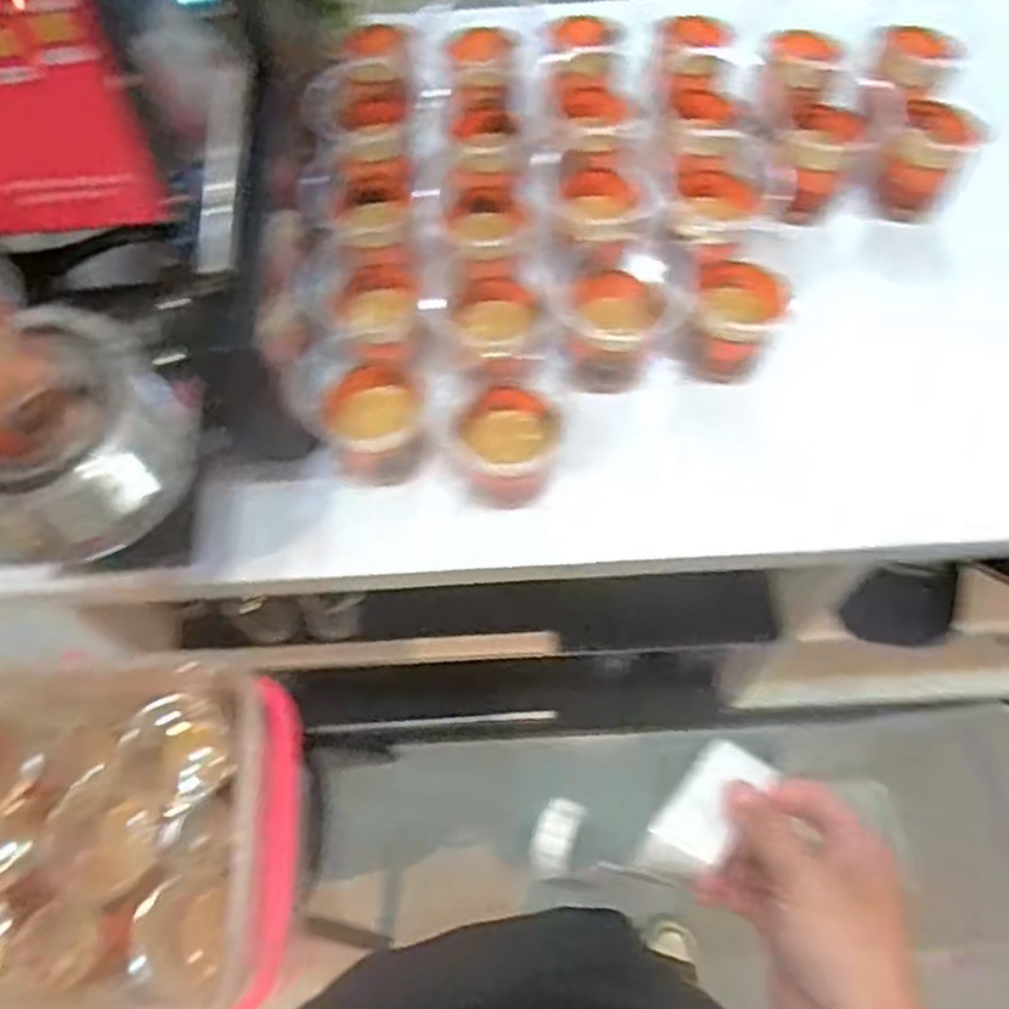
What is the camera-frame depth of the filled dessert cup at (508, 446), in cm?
66.4
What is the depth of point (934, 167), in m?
0.71
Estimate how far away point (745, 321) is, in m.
0.66
